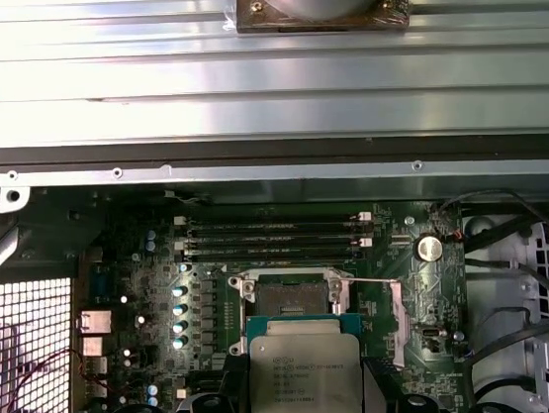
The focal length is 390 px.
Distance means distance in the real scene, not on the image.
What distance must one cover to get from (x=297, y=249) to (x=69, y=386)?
19.8 centimetres

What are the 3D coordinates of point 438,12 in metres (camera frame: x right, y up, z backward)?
(0.143, 0.169, -0.340)

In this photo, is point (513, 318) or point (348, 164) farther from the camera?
point (513, 318)

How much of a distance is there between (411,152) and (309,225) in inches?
6.06

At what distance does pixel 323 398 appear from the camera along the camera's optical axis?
14.4 cm

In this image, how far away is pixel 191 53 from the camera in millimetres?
350

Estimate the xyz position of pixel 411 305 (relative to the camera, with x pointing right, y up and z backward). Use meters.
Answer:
(0.111, -0.081, -0.313)

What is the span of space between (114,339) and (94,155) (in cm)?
18.6

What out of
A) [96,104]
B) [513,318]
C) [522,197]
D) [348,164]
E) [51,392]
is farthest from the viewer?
[96,104]

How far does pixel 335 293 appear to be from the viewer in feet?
1.022

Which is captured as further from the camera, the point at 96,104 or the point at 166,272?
the point at 96,104

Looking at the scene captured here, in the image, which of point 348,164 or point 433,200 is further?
point 433,200

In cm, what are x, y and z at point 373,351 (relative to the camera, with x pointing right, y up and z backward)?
(8.0, -11.7, -31.2)

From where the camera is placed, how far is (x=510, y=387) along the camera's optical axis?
1.017 feet

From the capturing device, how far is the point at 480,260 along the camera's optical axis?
1.076ft

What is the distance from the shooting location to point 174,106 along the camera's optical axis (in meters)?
0.345

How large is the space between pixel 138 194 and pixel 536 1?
1.213 feet

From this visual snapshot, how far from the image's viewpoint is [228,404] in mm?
99

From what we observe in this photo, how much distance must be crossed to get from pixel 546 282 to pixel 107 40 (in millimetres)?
422

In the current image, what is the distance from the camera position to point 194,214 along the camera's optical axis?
325 millimetres

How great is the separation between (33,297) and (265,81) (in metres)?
0.241

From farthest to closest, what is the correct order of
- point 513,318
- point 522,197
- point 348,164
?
point 513,318
point 522,197
point 348,164

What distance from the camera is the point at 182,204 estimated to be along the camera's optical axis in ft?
1.065
